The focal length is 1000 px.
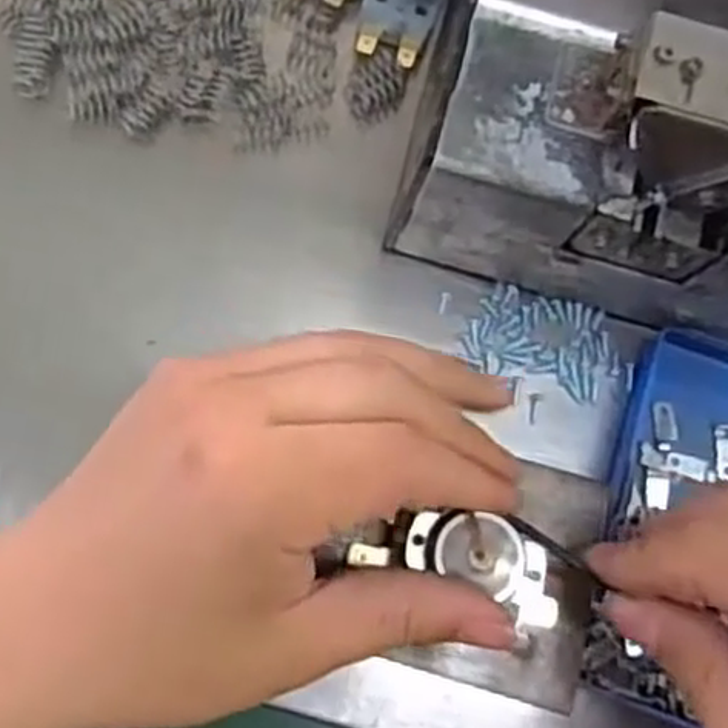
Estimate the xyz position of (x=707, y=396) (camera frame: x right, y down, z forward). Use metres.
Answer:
(0.109, 0.009, 0.340)

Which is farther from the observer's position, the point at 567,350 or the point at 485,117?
the point at 567,350

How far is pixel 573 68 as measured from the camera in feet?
0.90

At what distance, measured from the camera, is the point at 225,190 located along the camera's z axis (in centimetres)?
35.2

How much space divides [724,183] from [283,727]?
0.678ft

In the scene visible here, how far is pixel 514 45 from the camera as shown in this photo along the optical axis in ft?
0.90

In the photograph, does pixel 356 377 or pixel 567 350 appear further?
pixel 567 350

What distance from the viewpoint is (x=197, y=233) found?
352 mm

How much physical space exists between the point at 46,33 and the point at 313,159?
0.10 metres

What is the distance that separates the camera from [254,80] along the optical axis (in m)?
0.34

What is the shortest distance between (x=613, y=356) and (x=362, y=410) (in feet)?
0.41

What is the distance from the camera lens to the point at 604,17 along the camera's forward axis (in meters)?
0.28

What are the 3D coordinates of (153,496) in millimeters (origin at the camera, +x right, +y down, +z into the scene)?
(-49, 30, 233)

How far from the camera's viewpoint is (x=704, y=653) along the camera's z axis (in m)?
0.26

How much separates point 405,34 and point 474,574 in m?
0.19

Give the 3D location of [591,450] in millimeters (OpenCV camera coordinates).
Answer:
(72, 26, 338)

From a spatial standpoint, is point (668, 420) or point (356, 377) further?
point (668, 420)

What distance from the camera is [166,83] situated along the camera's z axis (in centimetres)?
33.9

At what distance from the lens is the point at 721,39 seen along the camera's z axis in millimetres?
252

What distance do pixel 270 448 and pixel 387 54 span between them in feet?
0.58

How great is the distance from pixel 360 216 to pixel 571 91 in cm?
11.1
